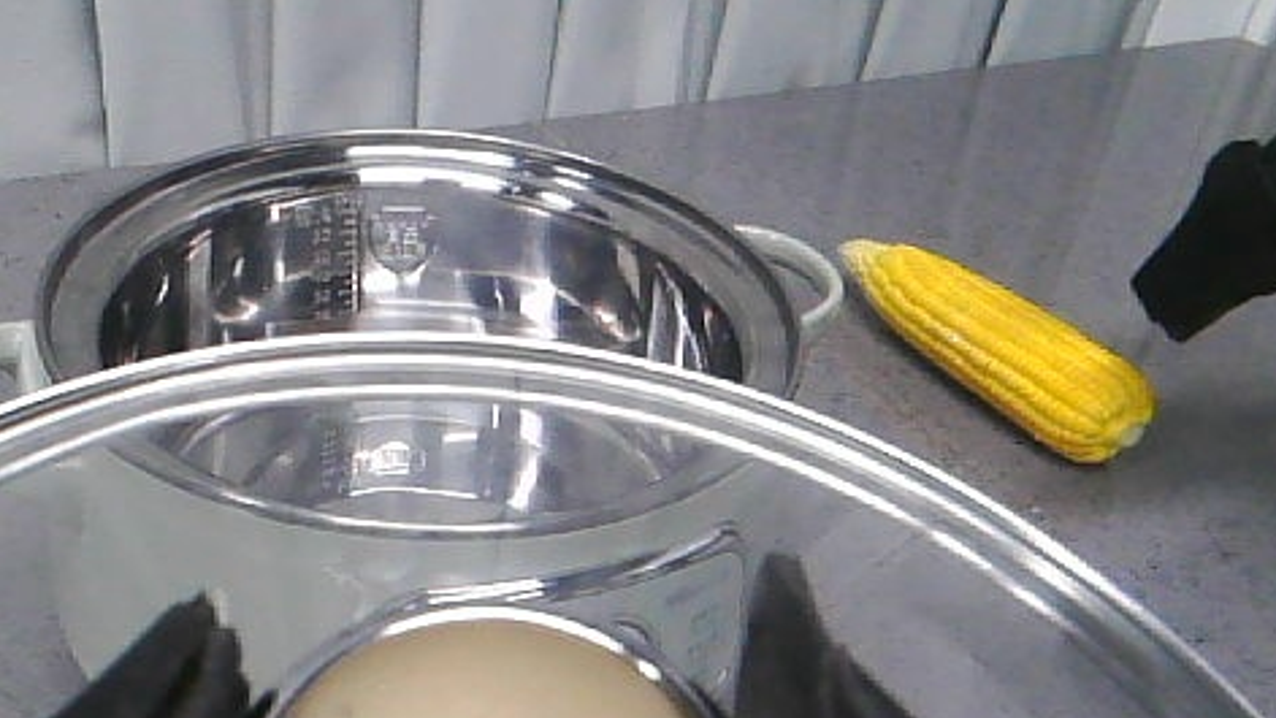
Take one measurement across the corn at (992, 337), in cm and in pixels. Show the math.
Physical size ≈ 4.9 cm
Opposite edges: (963, 383), (1020, 297)
Size in the image = √((1020 − 963)² + (383 − 297)²) = 103 px
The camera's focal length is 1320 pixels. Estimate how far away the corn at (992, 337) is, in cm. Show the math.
Distance from the camera = focal length × physical size ÷ size in the image = 1320 × 4.9 ÷ 103 = 62.8 cm
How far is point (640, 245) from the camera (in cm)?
48.1
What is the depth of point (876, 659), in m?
0.459
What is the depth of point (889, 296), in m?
0.667
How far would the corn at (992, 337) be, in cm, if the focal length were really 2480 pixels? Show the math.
Distance from the camera = focal length × physical size ÷ size in the image = 2480 × 4.9 ÷ 103 = 118.0 cm
